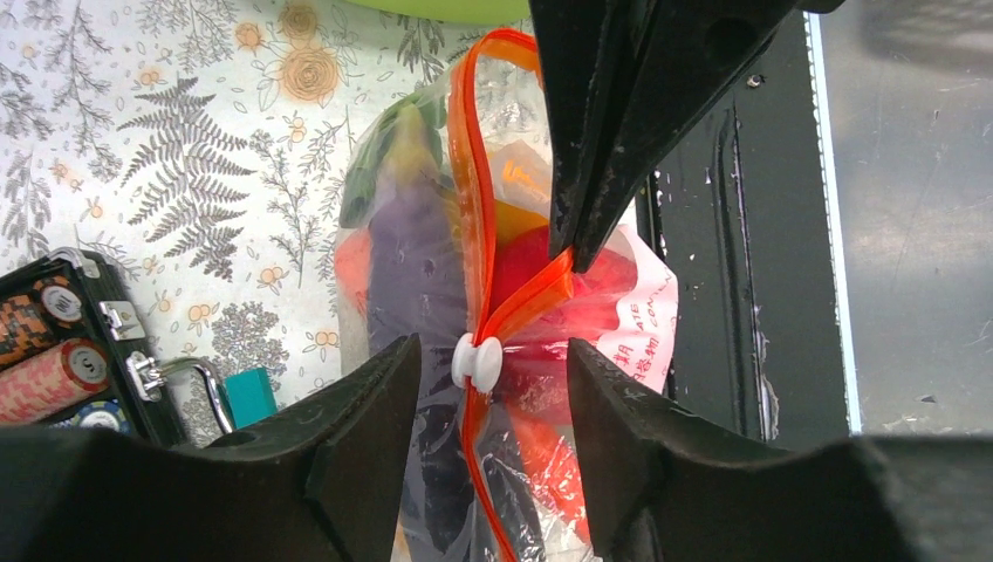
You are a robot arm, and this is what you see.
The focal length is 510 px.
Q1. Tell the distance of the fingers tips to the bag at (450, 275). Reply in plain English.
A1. About 3.0 centimetres from the bag at (450, 275).

